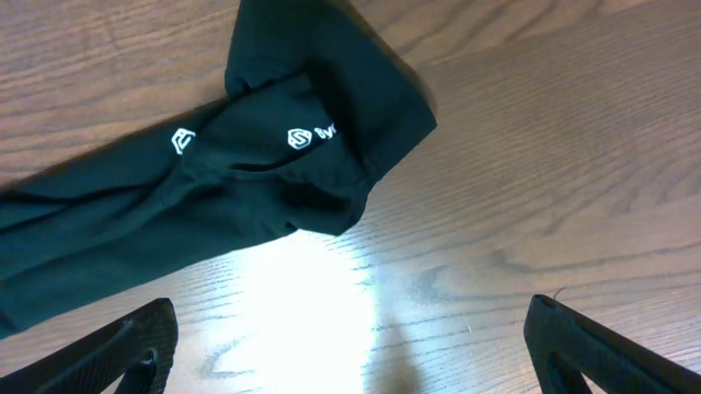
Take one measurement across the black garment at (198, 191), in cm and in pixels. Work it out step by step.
Physical size ≈ 39.6 cm
Opposite edges: (33, 324), (378, 47)
Size in the image = √((378 - 33)² + (324 - 47)²) = 442 px
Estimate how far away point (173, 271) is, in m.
0.307
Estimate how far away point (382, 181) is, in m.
0.320
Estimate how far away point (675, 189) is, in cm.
32.8
